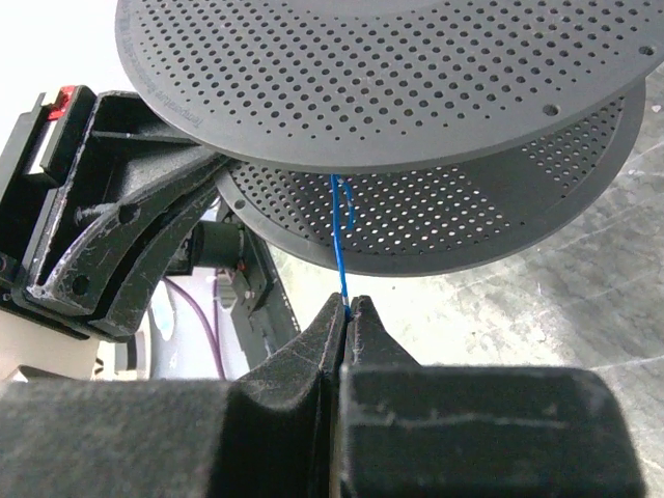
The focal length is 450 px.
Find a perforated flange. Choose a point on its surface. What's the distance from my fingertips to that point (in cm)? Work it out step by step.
Where the fingertips would meet: at (352, 303), depth ≈ 14.9 cm
Perforated flange: at (317, 85), depth ≈ 12.0 cm
Forward = object depth − fingertip depth = 12.0 − 14.9 = -2.9 cm
Right of the fingertips ≈ -0.8 cm
Down from the fingertips ≈ -6.2 cm
Distance = √(forward² + right² + down²) = √((-2.9)² + (-0.8)² + (-6.2)²) = 6.9 cm
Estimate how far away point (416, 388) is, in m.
0.03
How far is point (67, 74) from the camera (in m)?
0.67
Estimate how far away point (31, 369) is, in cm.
17.3
